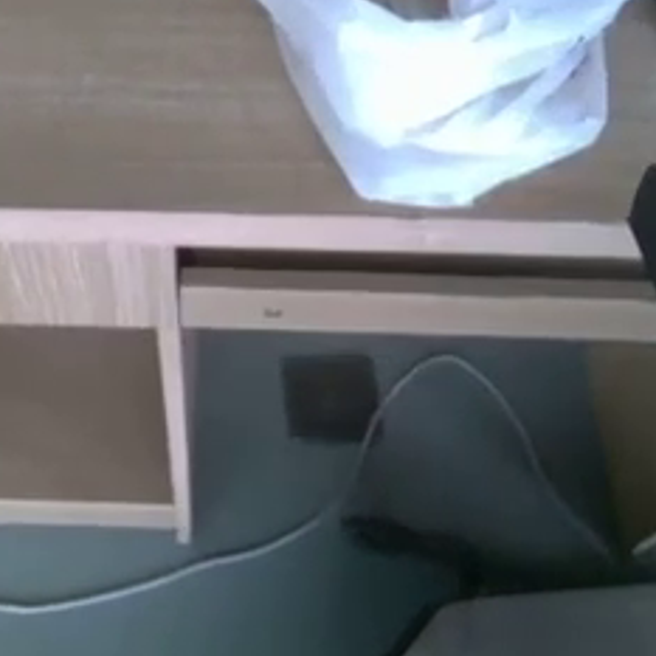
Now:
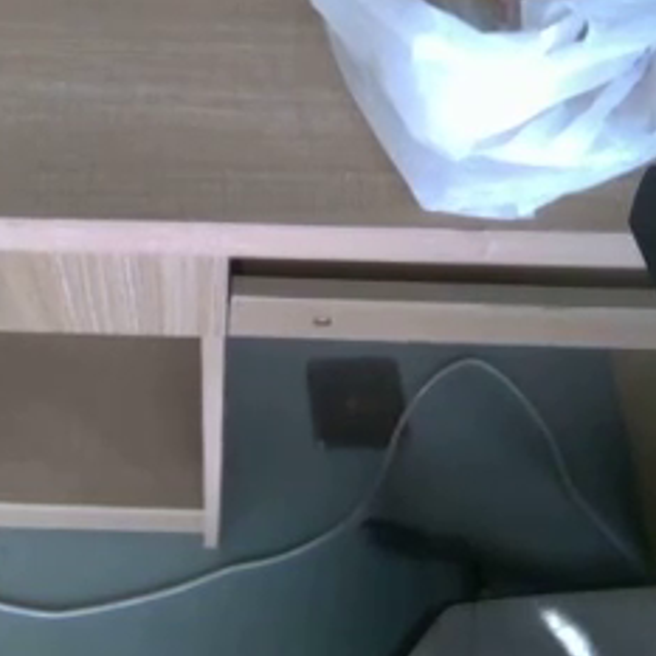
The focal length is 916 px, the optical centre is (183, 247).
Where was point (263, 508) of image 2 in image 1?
[235, 503]
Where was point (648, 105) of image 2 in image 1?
[582, 94]
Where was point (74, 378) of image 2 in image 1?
[47, 374]
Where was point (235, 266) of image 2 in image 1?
[182, 255]
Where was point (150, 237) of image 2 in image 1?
[94, 227]
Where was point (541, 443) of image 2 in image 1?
[514, 438]
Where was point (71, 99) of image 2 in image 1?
[19, 91]
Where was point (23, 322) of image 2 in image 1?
out of view
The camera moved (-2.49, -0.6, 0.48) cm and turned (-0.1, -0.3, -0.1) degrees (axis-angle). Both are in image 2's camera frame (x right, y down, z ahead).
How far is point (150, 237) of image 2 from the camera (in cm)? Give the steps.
Same point in image 1: (94, 227)
Lens distortion: small
Corrected for the turn = (94, 227) rotated by (0.1, 0.3, 0.1) degrees = (99, 225)
Disparity in x = 99 - 150 = -51 px
Pixels from centre = 99 - 183 = -84 px
Depth = (focal length * move right - pixels from centre * move ahead) / disparity = (916 * (-2.49) - (-84) * 0.48) / (-51) = (-2280.84 - (-40.32)) / (-51) = -2240.52 / (-51) = 43.9 cm
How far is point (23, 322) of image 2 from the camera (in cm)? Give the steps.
Same point in image 1: out of view, so can't triangulate
Depth ~ 51.2 cm
